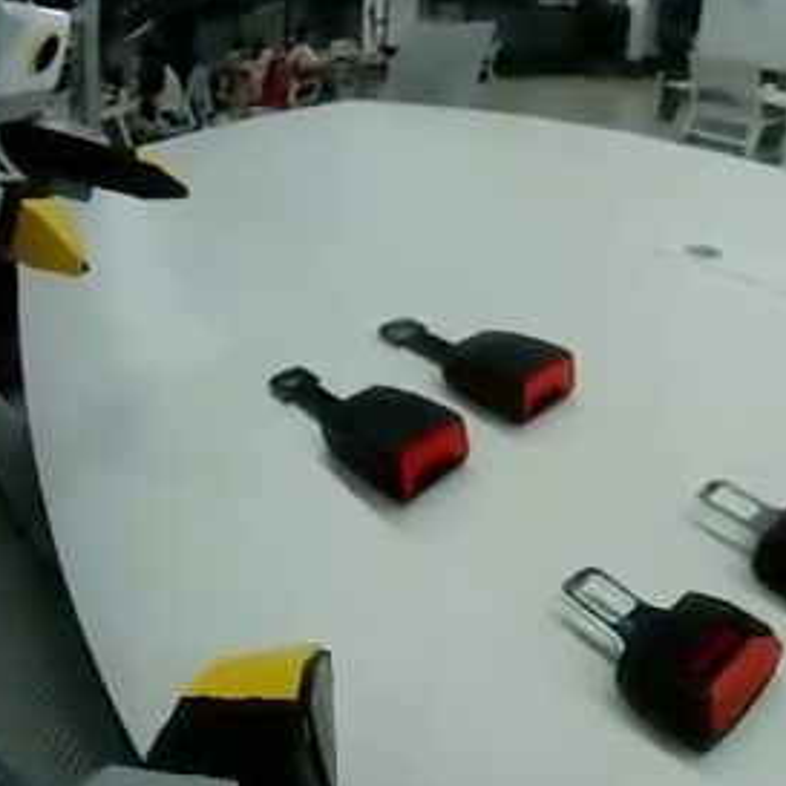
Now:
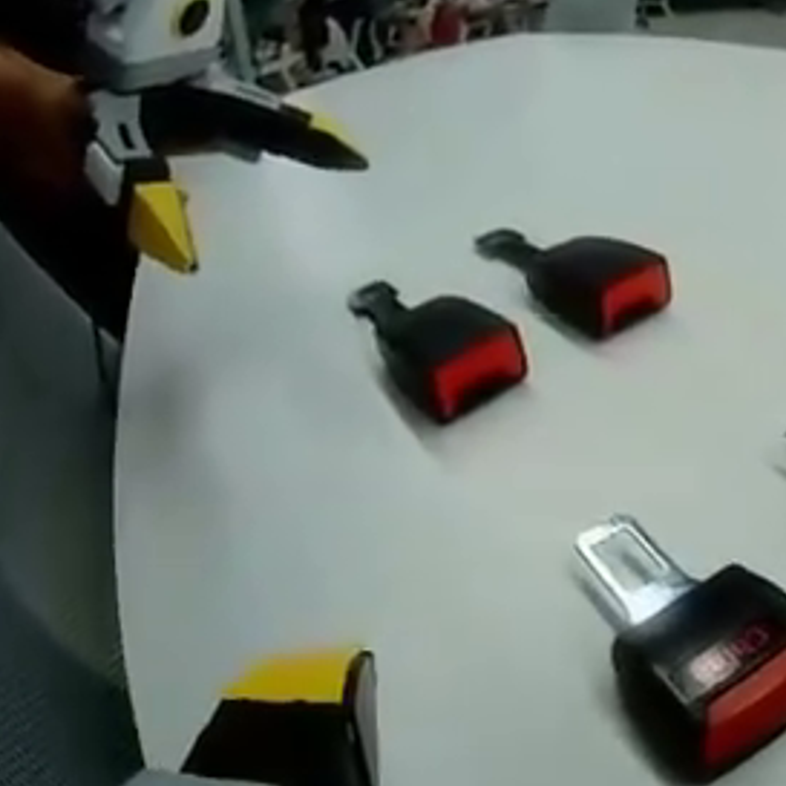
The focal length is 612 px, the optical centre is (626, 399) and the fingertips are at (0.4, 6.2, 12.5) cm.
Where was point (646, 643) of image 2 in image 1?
[644, 653]
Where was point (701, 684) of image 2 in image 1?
[697, 672]
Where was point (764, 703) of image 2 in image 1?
[741, 681]
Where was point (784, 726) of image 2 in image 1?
[751, 702]
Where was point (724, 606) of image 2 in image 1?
[697, 618]
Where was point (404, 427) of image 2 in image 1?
[364, 505]
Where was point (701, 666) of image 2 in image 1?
[695, 661]
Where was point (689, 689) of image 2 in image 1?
[690, 677]
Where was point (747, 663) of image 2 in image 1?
[726, 655]
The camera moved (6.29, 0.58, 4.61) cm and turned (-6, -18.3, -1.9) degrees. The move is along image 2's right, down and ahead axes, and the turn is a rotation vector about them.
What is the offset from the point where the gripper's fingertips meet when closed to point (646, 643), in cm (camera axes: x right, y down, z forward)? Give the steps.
Same point in image 1: (644, 653)
Lens distortion: noticeable, but triangulation still works here
Without the rotation = (644, 653) rotated by (6, 18.3, 1.9) degrees = (836, 597)
Disparity in x = 836 - 646 = 190 px
Pixels from centre = 836 - 626 = 210 px
Depth = (focal length * move right - pixels from centre * move ahead) / disparity = (612 * 6.29 - 210 * 4.61) / 190 = (3849.48 - 968.1) / 190 = 2881.38 / 190 = 15.2 cm
Right of the camera: about 0.5 cm
Down from the camera: about 6.4 cm
Offset = (right, down, depth) - fingertips = (0.5, 6.4, 15.2) - (0.4, 6.2, 12.5) = (0.1, 0.2, 2.7) cm
Between the fingers? no
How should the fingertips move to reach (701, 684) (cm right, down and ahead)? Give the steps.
Same point in image 1: (697, 672)
Lens distortion: noticeable, but triangulation still works here
Without the rotation = (697, 672) rotated by (6, 18.3, 1.9) degrees = (894, 624)
Disparity in x = 894 - 701 = 193 px
Pixels from centre = 894 - 626 = 268 px
Depth = (focal length * move right - pixels from centre * move ahead) / disparity = (612 * 6.29 - 268 * 4.61) / 193 = (3849.48 - 1235.48) / 193 = 2614 / 193 = 13.5 cm
Right of the camera: about 1.8 cm
Down from the camera: about 6.8 cm
Offset = (right, down, depth) - fingertips = (1.8, 6.8, 13.5) - (0.4, 6.2, 12.5) = (1.4, 0.6, 1.0) cm
Between the fingers? maybe
